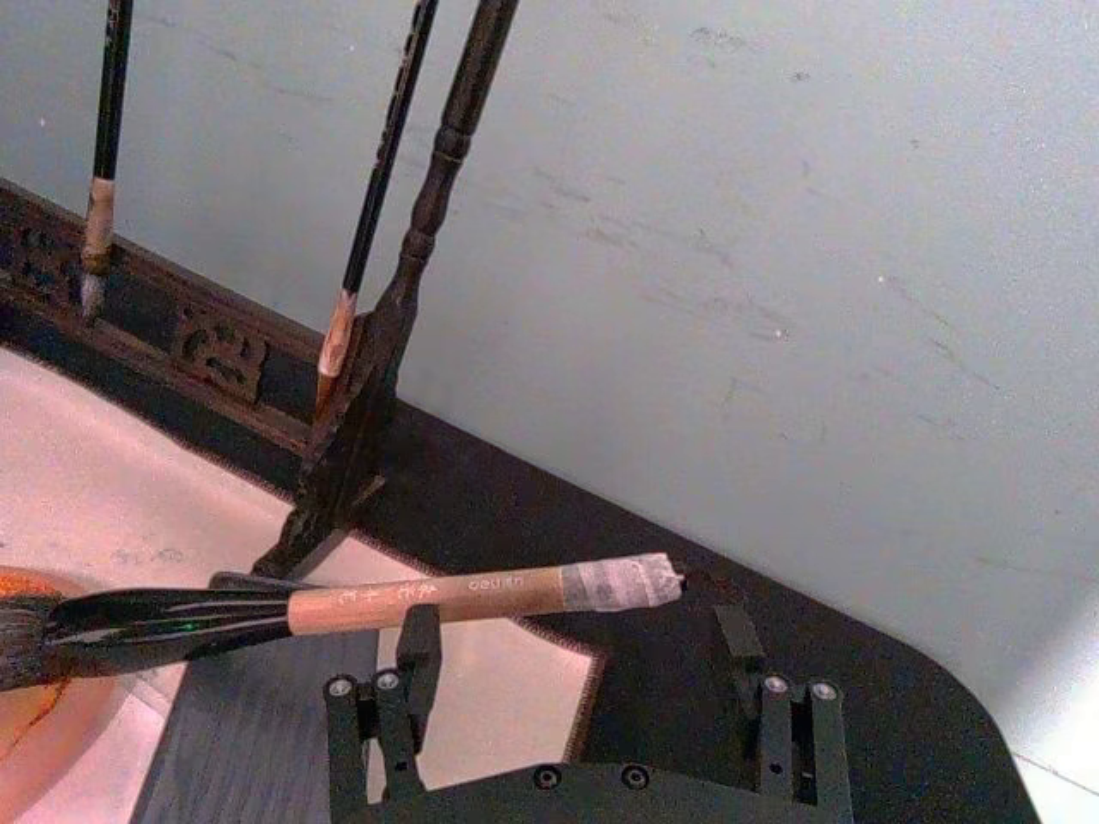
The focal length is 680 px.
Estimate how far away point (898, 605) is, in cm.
44.7
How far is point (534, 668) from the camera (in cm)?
31.4
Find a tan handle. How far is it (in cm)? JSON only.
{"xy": [517, 593], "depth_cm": 19.3}
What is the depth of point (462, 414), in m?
0.488
